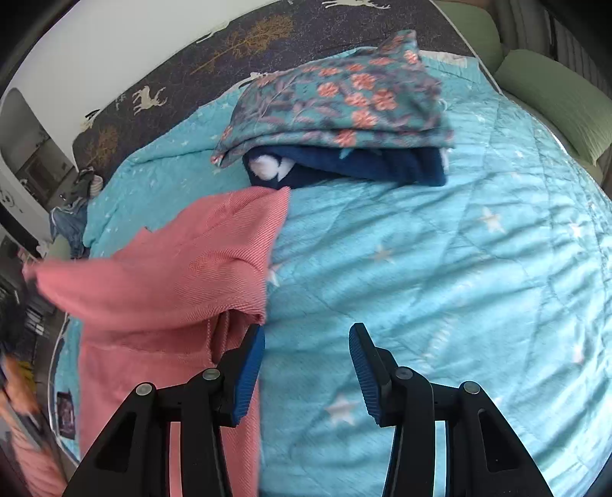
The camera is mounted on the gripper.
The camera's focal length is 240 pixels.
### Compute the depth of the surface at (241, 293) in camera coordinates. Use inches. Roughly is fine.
6in.

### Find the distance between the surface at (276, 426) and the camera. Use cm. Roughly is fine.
12cm.

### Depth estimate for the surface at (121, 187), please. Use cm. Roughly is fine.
70cm.

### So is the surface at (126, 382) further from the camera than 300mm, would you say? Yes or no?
No.

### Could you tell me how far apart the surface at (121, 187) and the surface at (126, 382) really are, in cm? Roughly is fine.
90cm.

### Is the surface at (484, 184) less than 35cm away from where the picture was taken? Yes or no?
Yes.

